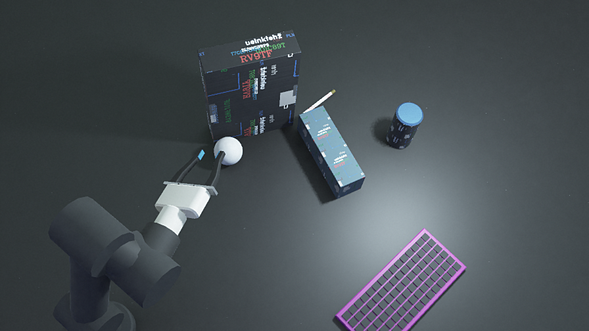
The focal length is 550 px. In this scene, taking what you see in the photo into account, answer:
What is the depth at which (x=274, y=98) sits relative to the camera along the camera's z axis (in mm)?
1277

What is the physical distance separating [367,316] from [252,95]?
548mm

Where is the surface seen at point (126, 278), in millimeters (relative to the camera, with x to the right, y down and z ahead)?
(-257, 173, 842)

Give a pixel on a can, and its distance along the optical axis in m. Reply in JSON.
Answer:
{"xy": [404, 125], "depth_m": 1.303}

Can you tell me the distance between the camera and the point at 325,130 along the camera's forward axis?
52.55 inches

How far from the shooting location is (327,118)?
1.350 meters

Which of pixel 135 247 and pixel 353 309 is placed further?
pixel 353 309

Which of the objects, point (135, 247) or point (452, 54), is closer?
point (135, 247)

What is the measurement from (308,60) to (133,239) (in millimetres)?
824

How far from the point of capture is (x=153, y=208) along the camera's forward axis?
129.2cm

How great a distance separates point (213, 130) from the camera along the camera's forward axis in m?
1.316

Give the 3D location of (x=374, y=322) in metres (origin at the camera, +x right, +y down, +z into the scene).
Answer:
(0.173, 0.339, 1.188)

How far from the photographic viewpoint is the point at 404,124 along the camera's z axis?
130.1 cm

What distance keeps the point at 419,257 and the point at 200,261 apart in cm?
50.1

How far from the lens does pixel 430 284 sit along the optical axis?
1.234 metres

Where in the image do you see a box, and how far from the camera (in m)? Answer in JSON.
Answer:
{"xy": [330, 152], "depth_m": 1.309}

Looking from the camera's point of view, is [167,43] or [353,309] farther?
[167,43]

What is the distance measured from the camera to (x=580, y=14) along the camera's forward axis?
1655 millimetres

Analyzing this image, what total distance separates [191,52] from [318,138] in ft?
1.488

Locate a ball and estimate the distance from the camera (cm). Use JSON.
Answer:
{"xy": [230, 150], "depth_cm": 130.0}
